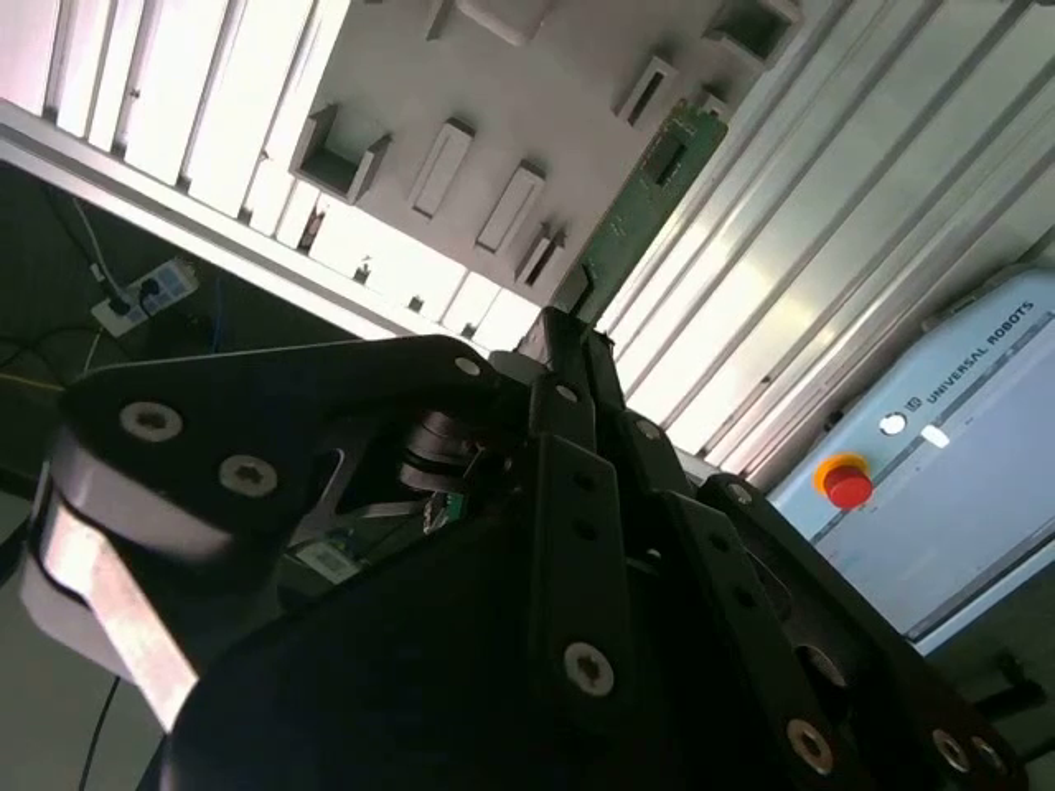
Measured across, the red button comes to 1.1 inches.
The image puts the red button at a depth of 17.0 inches.
